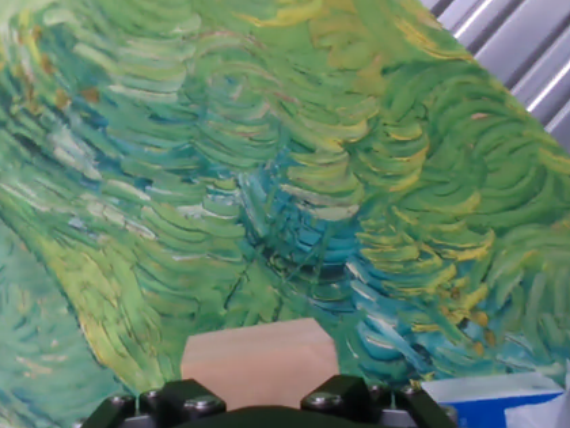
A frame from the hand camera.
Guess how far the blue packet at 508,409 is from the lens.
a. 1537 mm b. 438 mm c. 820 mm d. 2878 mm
b.
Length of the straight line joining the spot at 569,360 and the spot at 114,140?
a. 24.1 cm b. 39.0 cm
b.
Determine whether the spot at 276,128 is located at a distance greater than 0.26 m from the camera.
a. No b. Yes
b.
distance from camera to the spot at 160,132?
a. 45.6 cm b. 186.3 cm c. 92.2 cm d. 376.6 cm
a.
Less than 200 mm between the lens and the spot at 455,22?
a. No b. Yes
a.
